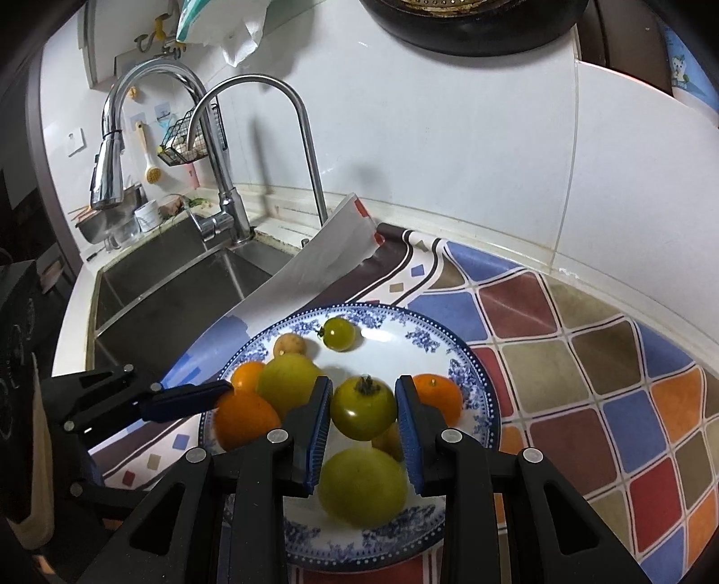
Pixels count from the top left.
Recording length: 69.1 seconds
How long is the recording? The recording is 69.1 seconds long.
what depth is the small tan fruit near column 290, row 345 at 20.8cm
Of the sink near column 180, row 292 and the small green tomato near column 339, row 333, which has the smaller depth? The small green tomato
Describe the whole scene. A gripper reaches over a patterned plate of round produce on a kitchen counter covered with a diamond-patterned cloth. A metal sink with curved faucets is on the left, against a tiled wall. Part of a dark pan is visible at the top.
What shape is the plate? Round
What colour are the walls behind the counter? The walls are white.
